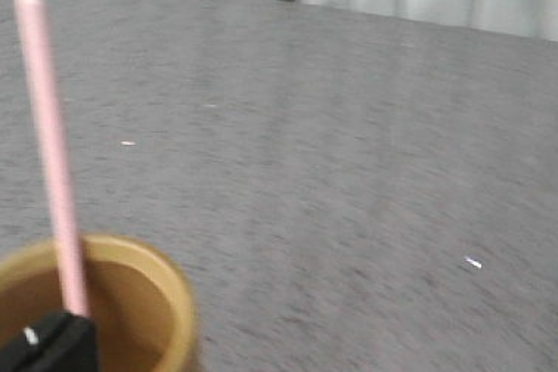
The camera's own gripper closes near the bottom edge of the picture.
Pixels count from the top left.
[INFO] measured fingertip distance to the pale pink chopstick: 0.18 meters
